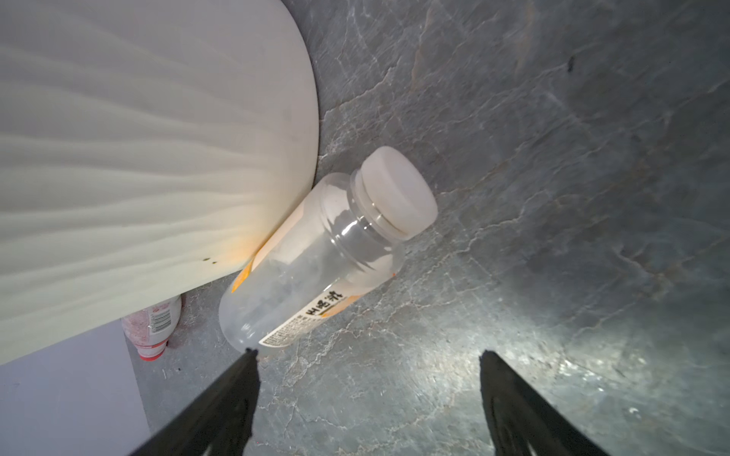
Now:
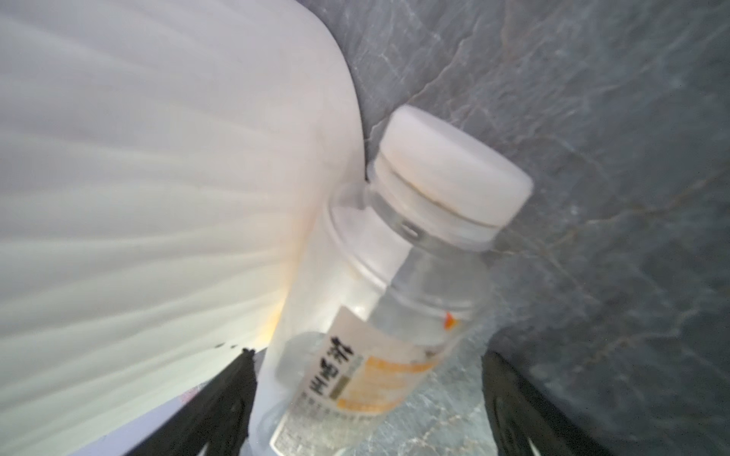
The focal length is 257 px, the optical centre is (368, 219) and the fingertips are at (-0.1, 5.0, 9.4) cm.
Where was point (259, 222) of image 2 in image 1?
[245, 174]
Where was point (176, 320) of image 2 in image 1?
[186, 234]
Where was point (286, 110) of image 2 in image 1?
[269, 98]
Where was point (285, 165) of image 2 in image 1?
[266, 136]
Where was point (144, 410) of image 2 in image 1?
[158, 299]
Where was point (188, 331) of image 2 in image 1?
[192, 243]
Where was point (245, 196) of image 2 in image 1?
[238, 155]
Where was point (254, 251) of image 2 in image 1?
[240, 194]
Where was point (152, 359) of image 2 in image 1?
[168, 259]
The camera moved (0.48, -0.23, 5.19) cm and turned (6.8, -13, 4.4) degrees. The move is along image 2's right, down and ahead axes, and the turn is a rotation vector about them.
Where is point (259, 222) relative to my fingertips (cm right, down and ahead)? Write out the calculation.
Same point in image 1: (245, 174)
Lens distortion: small
Corrected for the turn = (245, 174) rotated by (-6.8, 13, -4.4) degrees = (310, 214)
Shift in x = 310 - 259 = 51 px
Pixels from centre = 310 - 368 = -58 px
Depth = (focal length * move right - pixels from centre * move ahead) / shift = (257 * 0.48 - (-58) * 5.19) / 51 = (123.36 - (-301.02)) / 51 = 424.38 / 51 = 8.3 cm
Right of the camera = (x - centre x) * depth / focal length = (259 - 368) * 8.3 / 257 = -3.5 cm
Down from the camera = (y - centre y) * depth / focal length = (222 - 219) * 8.3 / 257 = 0.1 cm
Offset = (right, down, depth) - fingertips = (-3.5, 0.1, 8.3) - (-0.1, 5.0, 9.4) = (-3.4, -4.9, -1.1) cm
Is that point where the fingertips would close? no
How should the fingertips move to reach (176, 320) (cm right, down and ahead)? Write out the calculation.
Same point in image 1: (186, 234)
Lens distortion: small
Corrected for the turn = (186, 234) rotated by (-6.8, 13, -4.4) degrees = (263, 272)
Shift in x = 263 - 176 = 87 px
Pixels from centre = 263 - 368 = -105 px
Depth = (focal length * move right - pixels from centre * move ahead) / shift = (257 * 0.48 - (-105) * 5.19) / 87 = (123.36 - (-544.95)) / 87 = 668.31 / 87 = 7.7 cm
Right of the camera = (x - centre x) * depth / focal length = (176 - 368) * 7.7 / 257 = -5.8 cm
Down from the camera = (y - centre y) * depth / focal length = (320 - 219) * 7.7 / 257 = 3.0 cm
Offset = (right, down, depth) - fingertips = (-5.8, 3.0, 7.7) - (-0.1, 5.0, 9.4) = (-5.7, -2.0, -1.7) cm
Is that point where the fingertips would close? no
